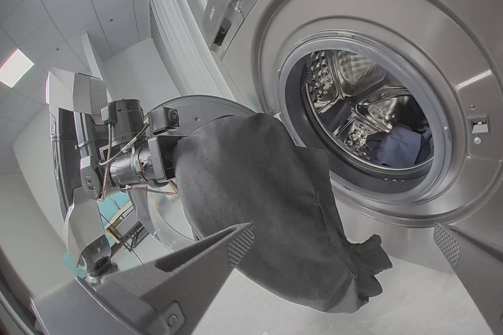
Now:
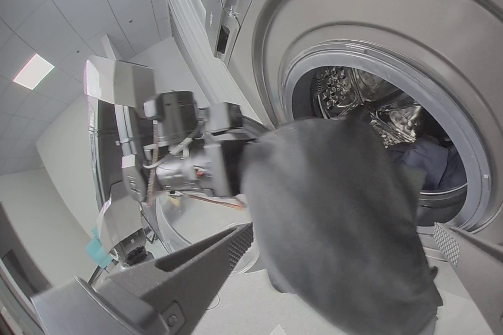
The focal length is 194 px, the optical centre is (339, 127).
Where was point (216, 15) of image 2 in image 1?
[220, 9]
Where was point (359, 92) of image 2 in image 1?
[339, 87]
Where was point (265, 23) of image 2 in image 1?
[268, 16]
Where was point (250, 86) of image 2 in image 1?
[243, 75]
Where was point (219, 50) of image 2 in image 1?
[216, 42]
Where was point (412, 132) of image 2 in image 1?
[388, 124]
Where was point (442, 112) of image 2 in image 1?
[408, 79]
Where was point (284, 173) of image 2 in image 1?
moved
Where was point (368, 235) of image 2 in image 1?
moved
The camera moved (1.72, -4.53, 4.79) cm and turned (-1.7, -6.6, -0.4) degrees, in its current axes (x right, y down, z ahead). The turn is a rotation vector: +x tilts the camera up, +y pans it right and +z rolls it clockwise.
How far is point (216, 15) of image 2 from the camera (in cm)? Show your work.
Same point in image 1: (220, 9)
Lens distortion: too large to triangulate
Estimated depth ≈ 27.0 cm
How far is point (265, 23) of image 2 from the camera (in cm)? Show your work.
Same point in image 1: (268, 16)
Lens distortion: too large to triangulate
Estimated depth ≈ 21.8 cm
